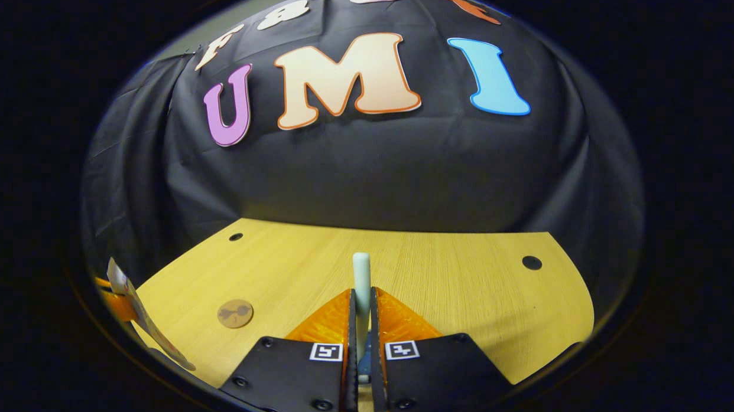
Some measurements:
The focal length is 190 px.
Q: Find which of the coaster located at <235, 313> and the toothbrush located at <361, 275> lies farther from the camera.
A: Looks like the coaster.
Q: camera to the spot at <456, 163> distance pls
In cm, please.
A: Looks like 39.3 cm.
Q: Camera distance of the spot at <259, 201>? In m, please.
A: About 0.564 m.
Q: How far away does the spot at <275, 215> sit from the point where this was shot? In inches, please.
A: It's about 22.8 in away.
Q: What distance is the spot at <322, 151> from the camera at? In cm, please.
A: It's 46.0 cm away.
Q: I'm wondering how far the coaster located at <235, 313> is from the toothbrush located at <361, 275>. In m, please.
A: About 0.303 m, straight-line.
